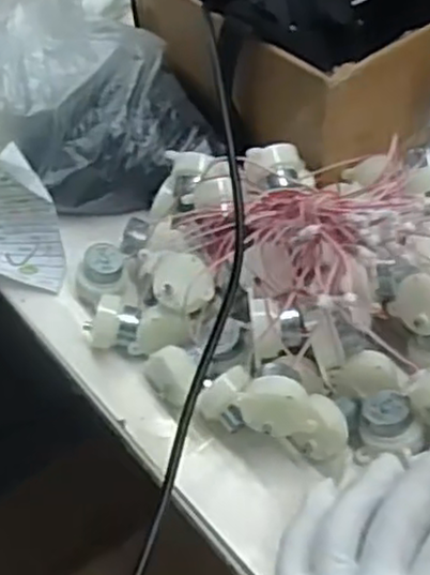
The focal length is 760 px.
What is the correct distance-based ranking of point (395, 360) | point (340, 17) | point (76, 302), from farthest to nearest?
point (340, 17)
point (76, 302)
point (395, 360)

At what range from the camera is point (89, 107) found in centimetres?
50.1

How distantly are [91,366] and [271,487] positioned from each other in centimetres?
12.8

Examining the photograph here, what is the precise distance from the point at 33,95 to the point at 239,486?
0.887ft

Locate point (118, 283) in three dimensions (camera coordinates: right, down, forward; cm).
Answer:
(-6.1, -0.3, 47.3)

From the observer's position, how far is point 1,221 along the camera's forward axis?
516mm

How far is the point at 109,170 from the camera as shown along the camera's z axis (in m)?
0.495

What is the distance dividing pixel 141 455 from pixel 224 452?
4.6 centimetres

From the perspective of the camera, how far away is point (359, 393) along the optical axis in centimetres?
40.2

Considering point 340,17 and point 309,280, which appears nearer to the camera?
point 309,280

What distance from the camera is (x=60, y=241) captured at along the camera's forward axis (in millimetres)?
492

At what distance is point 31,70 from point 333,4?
0.211 m

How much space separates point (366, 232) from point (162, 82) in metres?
0.255

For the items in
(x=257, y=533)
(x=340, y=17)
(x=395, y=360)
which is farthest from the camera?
(x=340, y=17)

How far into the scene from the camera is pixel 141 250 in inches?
18.34

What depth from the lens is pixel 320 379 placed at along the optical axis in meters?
0.402

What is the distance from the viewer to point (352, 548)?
323 mm

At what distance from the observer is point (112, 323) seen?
1.431ft

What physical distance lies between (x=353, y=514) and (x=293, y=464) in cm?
7.3

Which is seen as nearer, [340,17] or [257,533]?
[257,533]

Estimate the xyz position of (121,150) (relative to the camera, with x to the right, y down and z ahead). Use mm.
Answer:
(-62, -90, 498)

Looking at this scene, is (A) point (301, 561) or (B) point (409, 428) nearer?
(A) point (301, 561)

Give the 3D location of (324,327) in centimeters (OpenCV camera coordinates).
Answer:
(5.6, 2.0, 39.1)
